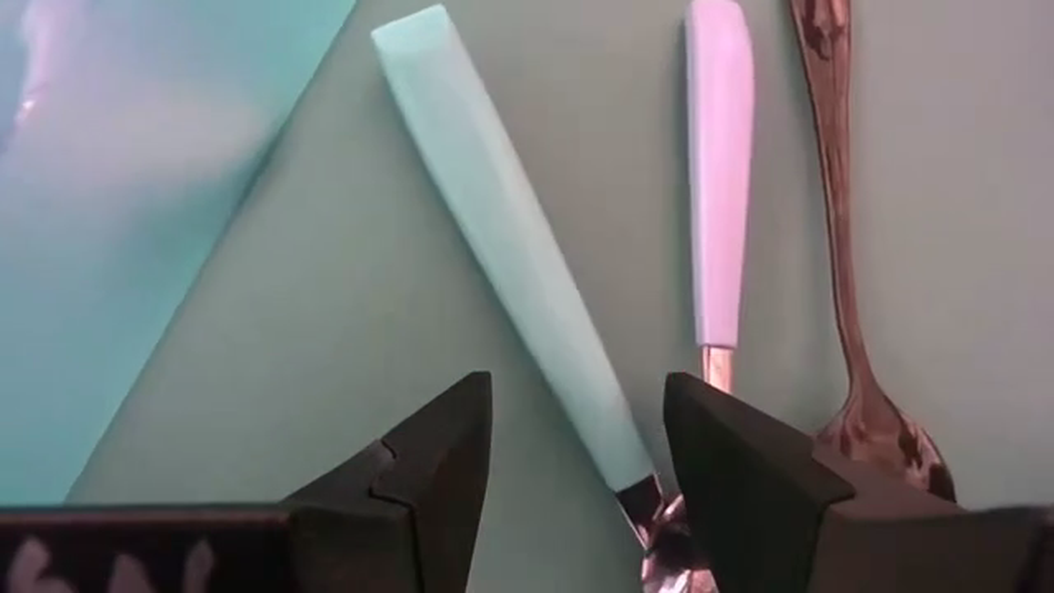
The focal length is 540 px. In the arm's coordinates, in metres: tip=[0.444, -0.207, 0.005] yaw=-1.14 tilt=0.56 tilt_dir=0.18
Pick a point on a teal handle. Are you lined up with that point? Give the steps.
Teal handle: at (601, 419)
Where the gripper would land: (581, 394)
Offset right in the picture: about 0.004 m
Offset up in the picture: about -0.005 m
Picture right, in the arm's axes = (cos(yaw), sin(yaw)) = (cos(-1.14), sin(-1.14)) = (0.418, -0.909)
Picture up, in the arm's axes = (-sin(yaw), cos(yaw)) = (0.909, 0.418)
Move = offset right * picture right + offset up * picture up = 0.004 * (0.418, -0.909) + (-0.005) * (0.909, 0.418) = (-0.003, -0.006) m
Goal = tip + move = (0.444, -0.207) + (-0.003, -0.006) = (0.441, -0.213) m
Length of the move = sqrt((-0.003)^2 + (-0.006)^2) = 0.007 m
Lined up (within 0.02 m)? 0.007 < 0.02, so yes
